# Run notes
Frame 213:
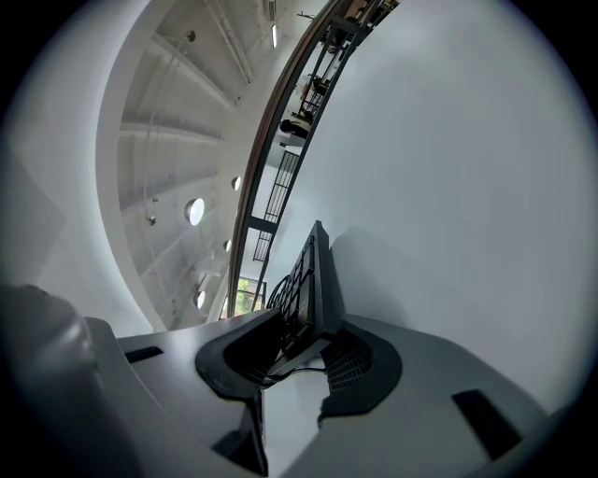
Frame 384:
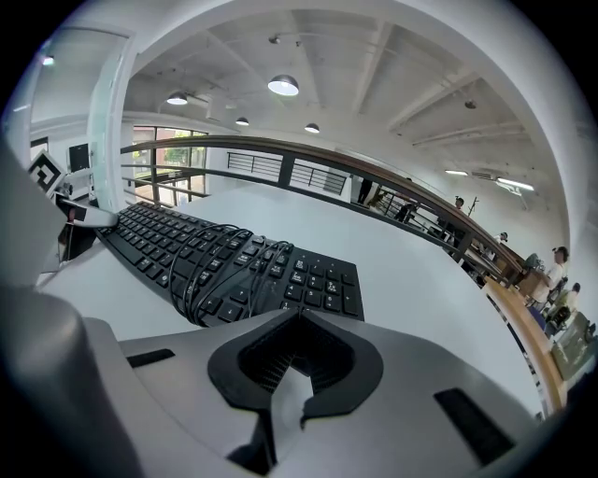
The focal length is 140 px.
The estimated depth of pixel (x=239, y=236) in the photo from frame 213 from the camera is 0.787 meters.
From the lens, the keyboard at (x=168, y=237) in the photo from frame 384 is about 0.139 meters away.
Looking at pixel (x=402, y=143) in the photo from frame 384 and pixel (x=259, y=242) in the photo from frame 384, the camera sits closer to pixel (x=259, y=242) in the photo from frame 384.
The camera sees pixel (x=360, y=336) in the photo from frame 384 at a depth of 0.064 meters.
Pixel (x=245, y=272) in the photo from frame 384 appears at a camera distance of 0.135 meters.
